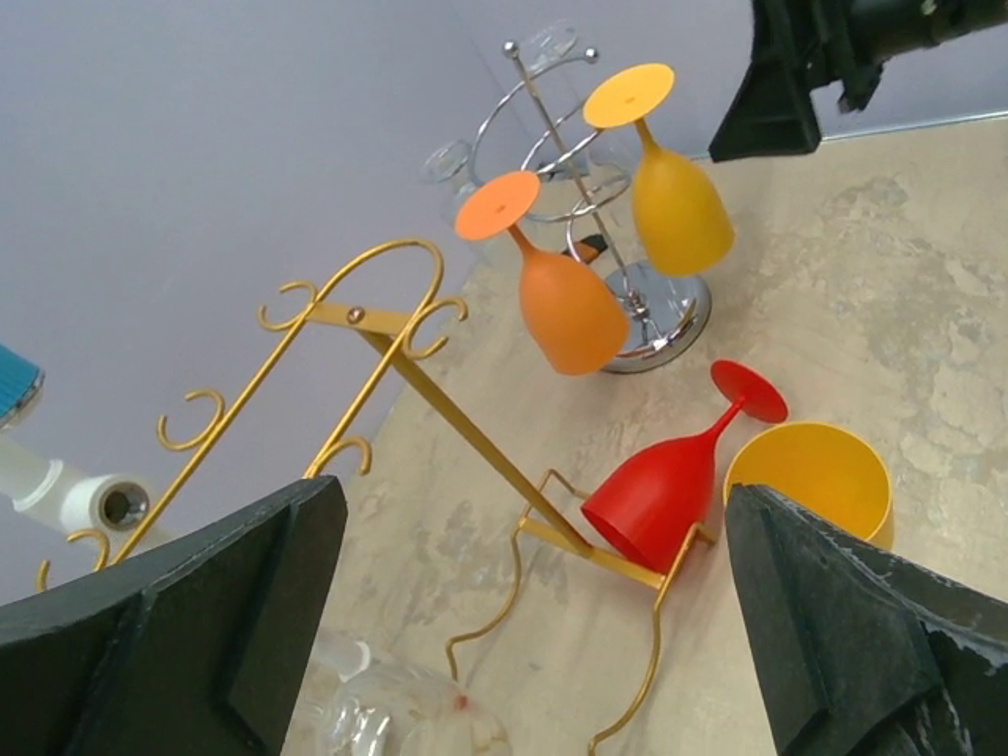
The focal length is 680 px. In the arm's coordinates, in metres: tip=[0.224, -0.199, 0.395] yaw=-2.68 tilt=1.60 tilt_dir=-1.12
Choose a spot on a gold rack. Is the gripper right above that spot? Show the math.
Gold rack: at (388, 329)
Going straight down, the gripper lands: below the picture
Error right in the picture ≈ -0.106 m
Error up in the picture ≈ 0.150 m
Picture right, in the arm's axes = (cos(yaw), sin(yaw)) = (cos(-2.68), sin(-2.68)) = (-0.895, -0.445)
Picture up, in the arm's axes = (-sin(yaw), cos(yaw)) = (0.445, -0.895)
Move = error right × picture right + error up × picture up = -0.106 × (-0.895, -0.445) + 0.150 × (0.445, -0.895) = (0.162, -0.087) m
New position = tip + move = (0.224, -0.199) + (0.162, -0.087) = (0.386, -0.286) m
Length of the move = √(0.162² + (-0.087)²) = 0.184 m
Lined up (within 0.02 m)? 0.184 ≥ 0.02, so no
